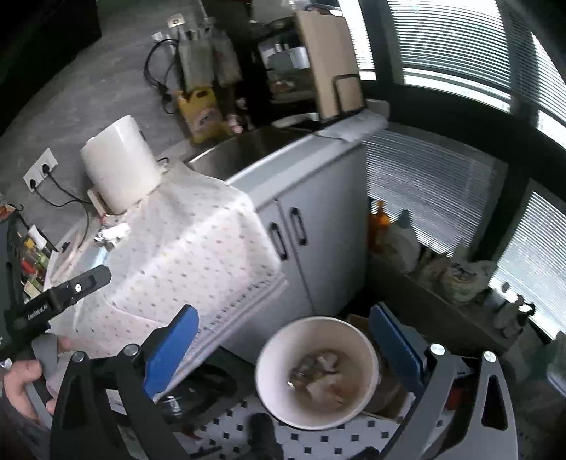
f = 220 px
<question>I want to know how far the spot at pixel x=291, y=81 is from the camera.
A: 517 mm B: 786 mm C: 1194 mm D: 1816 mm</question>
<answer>A</answer>
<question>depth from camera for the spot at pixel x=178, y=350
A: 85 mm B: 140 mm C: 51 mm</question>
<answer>A</answer>
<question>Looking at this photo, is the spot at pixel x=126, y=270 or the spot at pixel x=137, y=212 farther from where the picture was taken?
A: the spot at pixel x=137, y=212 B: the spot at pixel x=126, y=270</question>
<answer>A</answer>
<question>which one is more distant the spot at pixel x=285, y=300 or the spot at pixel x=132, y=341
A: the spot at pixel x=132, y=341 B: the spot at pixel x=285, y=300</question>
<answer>B</answer>
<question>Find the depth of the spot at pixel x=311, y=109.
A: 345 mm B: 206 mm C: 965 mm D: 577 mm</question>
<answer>D</answer>
